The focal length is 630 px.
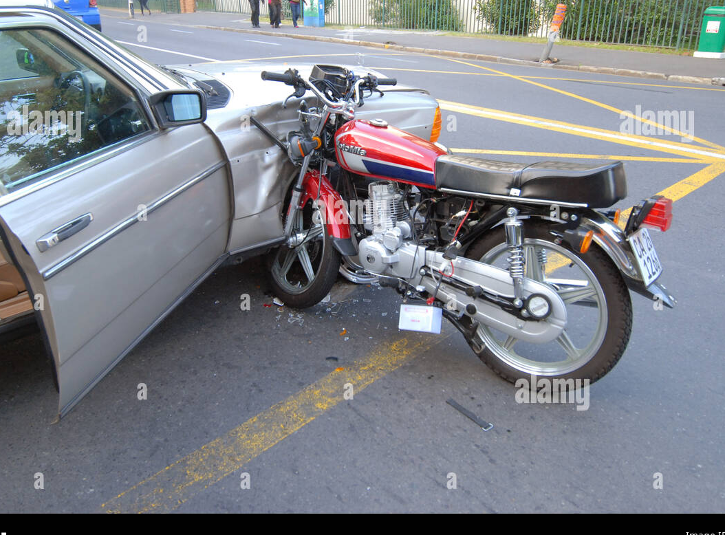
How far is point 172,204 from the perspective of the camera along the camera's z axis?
9.96ft

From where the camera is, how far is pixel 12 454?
2784 millimetres

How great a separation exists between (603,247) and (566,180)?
334mm

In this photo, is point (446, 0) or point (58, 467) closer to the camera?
point (58, 467)

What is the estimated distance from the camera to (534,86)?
11.4 meters

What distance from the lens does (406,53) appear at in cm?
1780

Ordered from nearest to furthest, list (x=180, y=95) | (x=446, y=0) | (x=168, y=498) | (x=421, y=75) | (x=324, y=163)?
(x=168, y=498)
(x=180, y=95)
(x=324, y=163)
(x=421, y=75)
(x=446, y=0)

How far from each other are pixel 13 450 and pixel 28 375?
60 centimetres

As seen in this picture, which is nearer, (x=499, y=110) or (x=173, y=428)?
(x=173, y=428)

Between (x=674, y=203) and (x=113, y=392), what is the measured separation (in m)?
4.79

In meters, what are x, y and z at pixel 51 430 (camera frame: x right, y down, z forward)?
(-1.45, 0.76, 2.95)

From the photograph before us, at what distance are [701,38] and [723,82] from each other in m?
3.66

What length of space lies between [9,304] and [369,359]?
1.80 meters

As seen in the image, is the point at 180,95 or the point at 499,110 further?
the point at 499,110

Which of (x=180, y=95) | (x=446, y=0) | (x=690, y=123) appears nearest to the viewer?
(x=180, y=95)

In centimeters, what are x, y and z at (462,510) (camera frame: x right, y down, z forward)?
(39, 96, 254)

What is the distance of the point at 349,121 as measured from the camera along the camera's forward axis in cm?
344

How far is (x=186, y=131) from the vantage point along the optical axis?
3265mm

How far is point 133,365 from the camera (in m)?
3.42

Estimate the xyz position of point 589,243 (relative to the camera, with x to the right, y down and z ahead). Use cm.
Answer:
(101, -11, 282)

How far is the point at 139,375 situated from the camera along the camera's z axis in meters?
3.34

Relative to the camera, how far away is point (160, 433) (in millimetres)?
2920

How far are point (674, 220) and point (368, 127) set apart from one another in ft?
10.6
